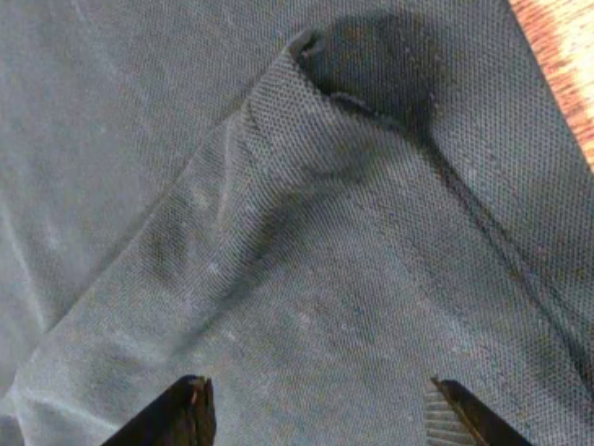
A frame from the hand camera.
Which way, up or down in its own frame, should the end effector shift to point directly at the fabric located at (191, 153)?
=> Up
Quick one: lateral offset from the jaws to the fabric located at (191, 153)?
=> Left 3.5 centimetres
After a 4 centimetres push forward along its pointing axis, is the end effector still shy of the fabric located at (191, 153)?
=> Yep
